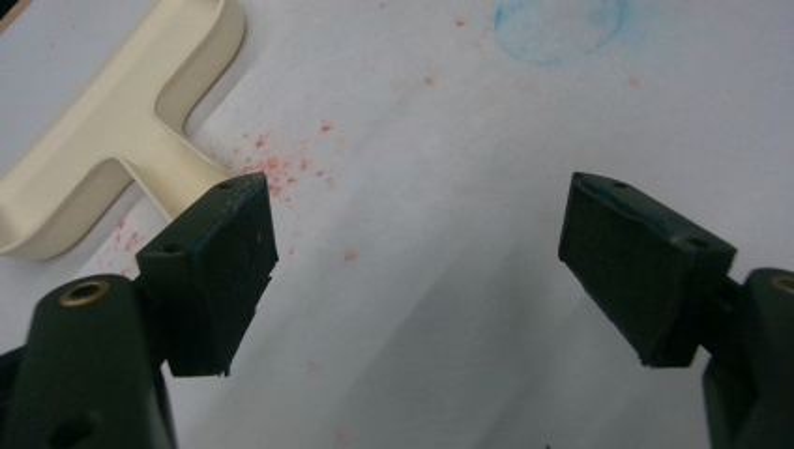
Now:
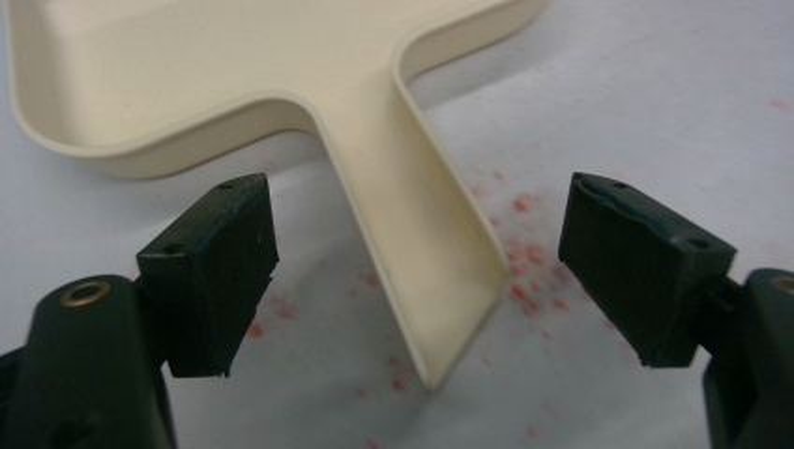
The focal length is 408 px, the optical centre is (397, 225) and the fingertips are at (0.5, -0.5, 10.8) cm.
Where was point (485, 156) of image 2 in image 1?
[247, 148]
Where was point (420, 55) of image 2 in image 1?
[175, 100]
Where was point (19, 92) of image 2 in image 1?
out of view
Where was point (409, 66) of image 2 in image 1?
[170, 109]
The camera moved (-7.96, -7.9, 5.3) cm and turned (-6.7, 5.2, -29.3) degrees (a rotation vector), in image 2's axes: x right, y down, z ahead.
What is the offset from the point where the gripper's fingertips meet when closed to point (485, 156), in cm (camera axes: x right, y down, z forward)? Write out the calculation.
Match in image 1: (247, 148)
Lens distortion: small
Without the rotation = (247, 148) rotated by (6.7, -5.2, 29.3) degrees = (273, 17)
Parallax in x = 273 - 485 = -212 px
Pixels from centre = 273 - 397 = -124 px
Depth = (focal length * move right - pixels from centre * move ahead) / parallax = (408 * (-7.96) - (-124) * 5.3) / (-212) = (-3247.68 - (-657.2)) / (-212) = -2590.48 / (-212) = 12.2 cm
Right of the camera = (x - centre x) * depth / focal length = (485 - 397) * 12.2 / 408 = 2.6 cm
Down from the camera = (y - centre y) * depth / focal length = (156 - 225) * 12.2 / 408 = -2.1 cm
Offset = (right, down, depth) - fingertips = (2.6, -2.1, 12.2) - (0.5, -0.5, 10.8) = (2.1, -1.6, 1.4) cm
Between the fingers? no
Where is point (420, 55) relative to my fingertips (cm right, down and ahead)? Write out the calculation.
Match in image 1: (175, 100)
Lens distortion: small
Without the rotation = (175, 100) rotated by (6.7, -5.2, 29.3) degrees = (225, -75)
Parallax in x = 225 - 420 = -195 px
Pixels from centre = 225 - 397 = -172 px
Depth = (focal length * move right - pixels from centre * move ahead) / parallax = (408 * (-7.96) - (-172) * 5.3) / (-195) = (-3247.68 - (-911.6)) / (-195) = -2336.08 / (-195) = 12.0 cm
Right of the camera = (x - centre x) * depth / focal length = (420 - 397) * 12.0 / 408 = 0.7 cm
Down from the camera = (y - centre y) * depth / focal length = (55 - 225) * 12.0 / 408 = -5.0 cm
Offset = (right, down, depth) - fingertips = (0.7, -5.0, 12.0) - (0.5, -0.5, 10.8) = (0.2, -4.5, 1.2) cm
Between the fingers? no
